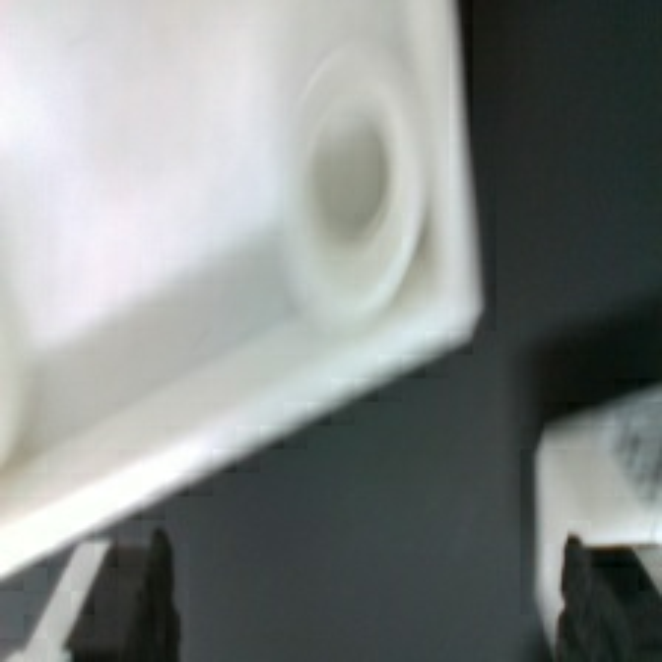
<question>In three-dimensional space, how far apart are point 450,551 and point 483,477, in centimetres?</question>
<answer>1.8</answer>
<question>What's the length of the vector from point 110,406 to point 190,619, in centimetres?</question>
<answer>4.8</answer>
<question>What depth does the camera see point 483,477 at, in centimetres?</question>
<answer>15.4</answer>
<question>Depth estimate for point 441,486, please. Measure in centimetres.</question>
<answer>15.4</answer>
<question>how about point 110,406, is it farther than 22 cm from the camera</question>
<answer>No.</answer>
<question>Need depth of point 190,619 from the camera. Measure in centimetres.</question>
<answer>15.8</answer>
<question>How far is point 450,551 from where the picture was taken, in centimetres?</question>
<answer>15.9</answer>
